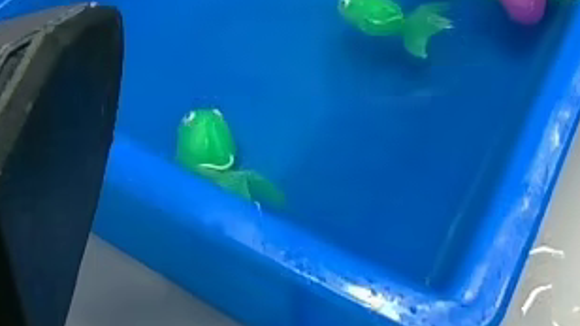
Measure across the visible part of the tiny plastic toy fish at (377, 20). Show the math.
Physical span ≈ 3.4 cm
Opposite edges: (341, 13), (438, 32)
Span in the image = √((438 − 341)² + (32 − 13)²) = 99 px
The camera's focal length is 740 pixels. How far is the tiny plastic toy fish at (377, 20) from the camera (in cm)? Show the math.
Distance = focal length × physical span ÷ span in the image = 740 × 3.4 ÷ 99 = 25.4 cm
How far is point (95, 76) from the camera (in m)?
0.09
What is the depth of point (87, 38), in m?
0.08
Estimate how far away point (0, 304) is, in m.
0.06
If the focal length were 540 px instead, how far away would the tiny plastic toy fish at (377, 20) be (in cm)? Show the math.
Distance = focal length × physical span ÷ span in the image = 540 × 3.4 ÷ 99 = 18.5 cm
